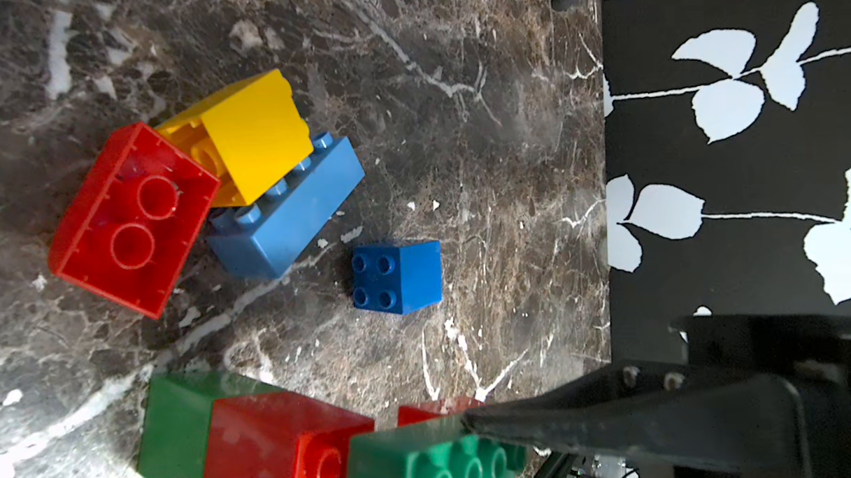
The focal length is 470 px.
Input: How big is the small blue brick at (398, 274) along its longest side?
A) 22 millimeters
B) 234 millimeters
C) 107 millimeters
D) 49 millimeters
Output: D
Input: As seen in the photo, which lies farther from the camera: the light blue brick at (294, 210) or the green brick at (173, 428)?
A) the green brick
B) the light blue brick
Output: B
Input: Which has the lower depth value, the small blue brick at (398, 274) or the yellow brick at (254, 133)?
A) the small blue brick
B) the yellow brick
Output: B
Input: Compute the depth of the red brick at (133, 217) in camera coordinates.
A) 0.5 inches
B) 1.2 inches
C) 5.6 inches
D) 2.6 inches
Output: C
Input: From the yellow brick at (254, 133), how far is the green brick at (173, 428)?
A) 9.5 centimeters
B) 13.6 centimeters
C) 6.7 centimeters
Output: A
